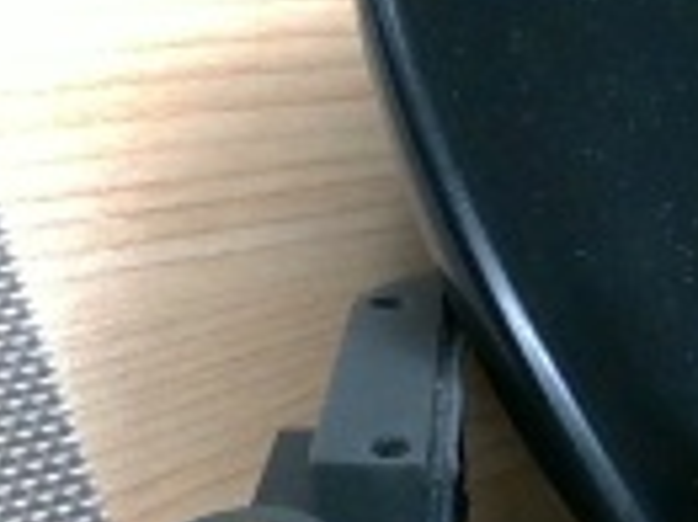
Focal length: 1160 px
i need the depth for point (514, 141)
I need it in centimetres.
14.0 cm
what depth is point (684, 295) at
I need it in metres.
0.155 m
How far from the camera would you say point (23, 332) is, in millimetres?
145 mm
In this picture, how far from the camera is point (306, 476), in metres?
0.085 m
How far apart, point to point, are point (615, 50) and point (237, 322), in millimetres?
69 mm
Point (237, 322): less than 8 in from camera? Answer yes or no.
Yes
